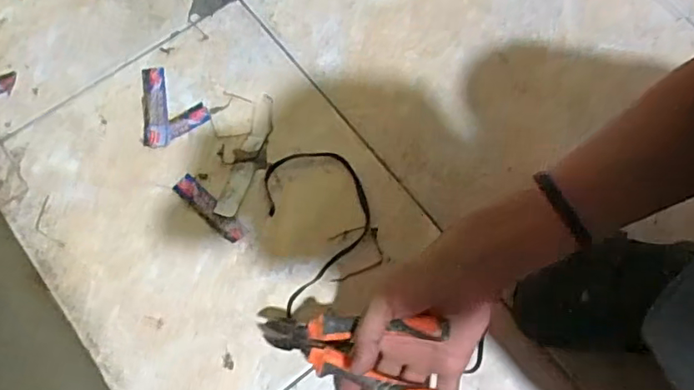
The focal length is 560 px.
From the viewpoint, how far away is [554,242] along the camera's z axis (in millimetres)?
416

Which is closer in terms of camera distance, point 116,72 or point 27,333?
point 27,333

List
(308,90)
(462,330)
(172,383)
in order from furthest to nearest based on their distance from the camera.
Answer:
(308,90)
(172,383)
(462,330)

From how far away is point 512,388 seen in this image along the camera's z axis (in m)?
0.521

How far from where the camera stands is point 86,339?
0.542 m

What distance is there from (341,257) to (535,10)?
382 millimetres

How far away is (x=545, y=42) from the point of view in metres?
0.651

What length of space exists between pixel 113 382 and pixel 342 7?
1.552 ft

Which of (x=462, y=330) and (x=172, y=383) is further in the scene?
(x=172, y=383)

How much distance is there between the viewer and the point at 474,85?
0.614 m

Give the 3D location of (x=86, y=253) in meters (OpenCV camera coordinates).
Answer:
(-0.264, 0.060, 0.567)

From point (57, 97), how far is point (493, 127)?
1.595 ft

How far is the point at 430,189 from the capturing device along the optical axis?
0.588 m

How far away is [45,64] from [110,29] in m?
0.085

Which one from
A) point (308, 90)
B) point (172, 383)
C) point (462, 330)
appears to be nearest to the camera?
point (462, 330)

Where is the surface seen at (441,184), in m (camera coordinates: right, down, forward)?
(0.099, -0.011, 0.588)

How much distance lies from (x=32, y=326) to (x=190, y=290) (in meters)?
0.139

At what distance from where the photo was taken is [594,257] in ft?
1.629

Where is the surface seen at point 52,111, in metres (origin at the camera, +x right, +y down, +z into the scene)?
(-0.328, -0.093, 0.624)

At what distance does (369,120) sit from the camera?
2.014 feet

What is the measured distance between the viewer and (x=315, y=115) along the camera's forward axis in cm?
61.6

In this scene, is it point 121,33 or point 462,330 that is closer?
point 462,330
